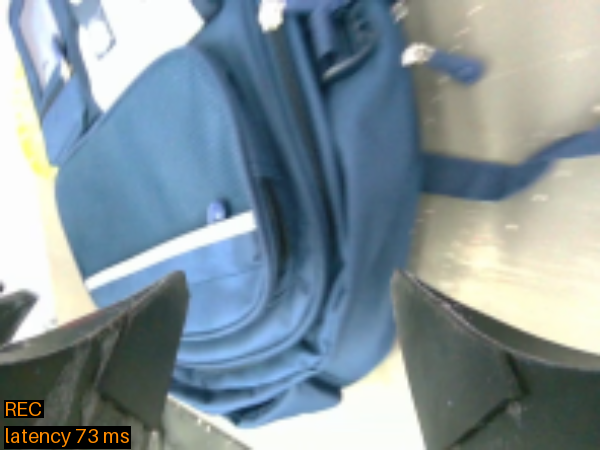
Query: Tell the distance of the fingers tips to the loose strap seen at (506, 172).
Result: 133 millimeters
